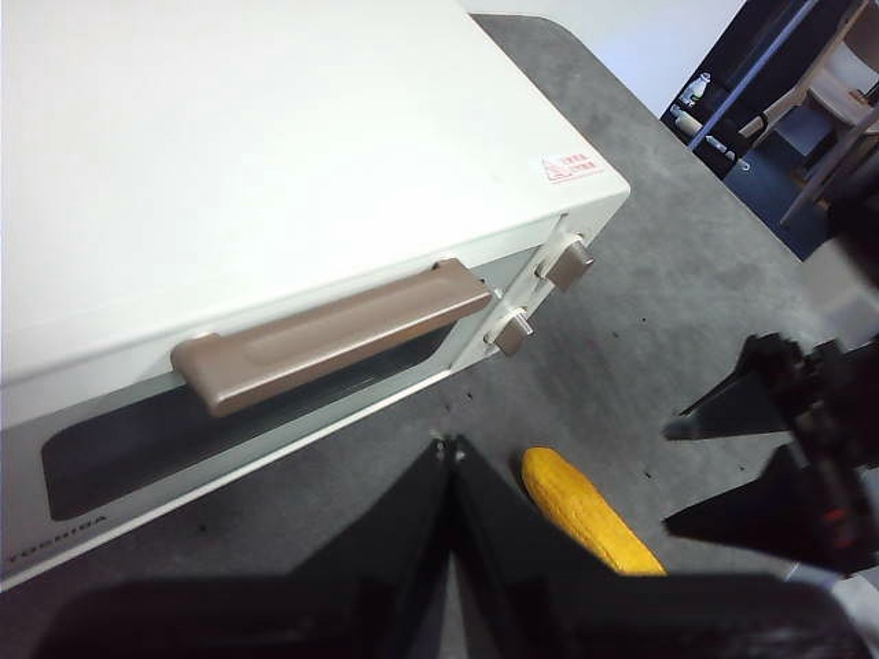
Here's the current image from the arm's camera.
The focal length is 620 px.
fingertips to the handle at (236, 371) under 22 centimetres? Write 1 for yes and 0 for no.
1
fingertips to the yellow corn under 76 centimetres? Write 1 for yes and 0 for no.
1
